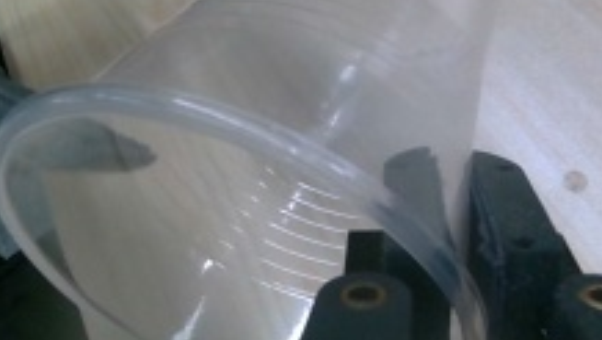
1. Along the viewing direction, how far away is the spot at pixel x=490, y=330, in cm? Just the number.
8.1
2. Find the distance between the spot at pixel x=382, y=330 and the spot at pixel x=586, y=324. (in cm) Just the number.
2.3
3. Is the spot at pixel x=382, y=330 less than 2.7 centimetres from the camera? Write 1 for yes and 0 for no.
0
